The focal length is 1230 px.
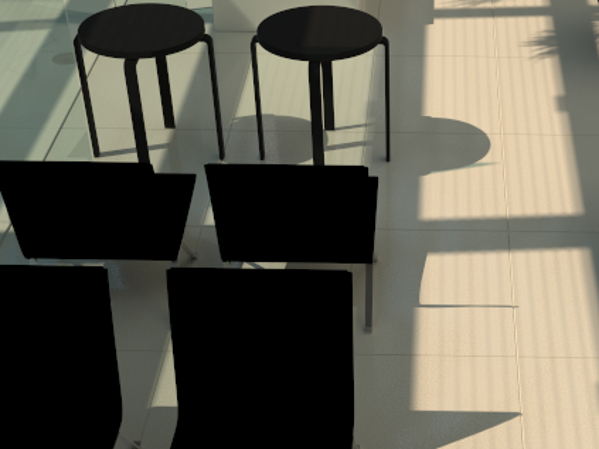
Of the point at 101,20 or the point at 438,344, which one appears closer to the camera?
the point at 438,344

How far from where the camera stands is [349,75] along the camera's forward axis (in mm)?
8417

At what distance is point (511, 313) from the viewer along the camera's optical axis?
5987 millimetres

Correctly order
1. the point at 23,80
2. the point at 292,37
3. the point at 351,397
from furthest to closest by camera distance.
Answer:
1. the point at 292,37
2. the point at 23,80
3. the point at 351,397

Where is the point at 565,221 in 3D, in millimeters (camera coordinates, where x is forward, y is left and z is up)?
(6714, -1440, 21)

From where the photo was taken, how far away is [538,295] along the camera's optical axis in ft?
20.1

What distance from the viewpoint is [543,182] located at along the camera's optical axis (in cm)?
710

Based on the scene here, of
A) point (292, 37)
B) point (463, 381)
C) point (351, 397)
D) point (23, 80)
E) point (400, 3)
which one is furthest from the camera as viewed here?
point (400, 3)

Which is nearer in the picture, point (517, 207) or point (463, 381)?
point (463, 381)

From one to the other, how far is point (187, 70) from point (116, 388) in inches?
156

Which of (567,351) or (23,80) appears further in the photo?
(23,80)

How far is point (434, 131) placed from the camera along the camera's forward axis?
25.2 ft

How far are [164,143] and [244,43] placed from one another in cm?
152

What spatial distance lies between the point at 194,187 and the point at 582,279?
2.29 m

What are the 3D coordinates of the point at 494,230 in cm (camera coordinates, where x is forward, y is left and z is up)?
(667, -105, -3)

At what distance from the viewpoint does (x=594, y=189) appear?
276 inches

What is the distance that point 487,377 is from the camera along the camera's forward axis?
5557mm

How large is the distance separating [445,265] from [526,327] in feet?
2.20

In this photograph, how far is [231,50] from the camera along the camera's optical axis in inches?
348

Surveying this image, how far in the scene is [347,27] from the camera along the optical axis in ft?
23.2

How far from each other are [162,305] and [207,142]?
1.73 metres

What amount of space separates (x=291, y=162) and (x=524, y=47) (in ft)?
7.28

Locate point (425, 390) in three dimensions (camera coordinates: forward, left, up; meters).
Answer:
(5.50, -0.56, -0.73)
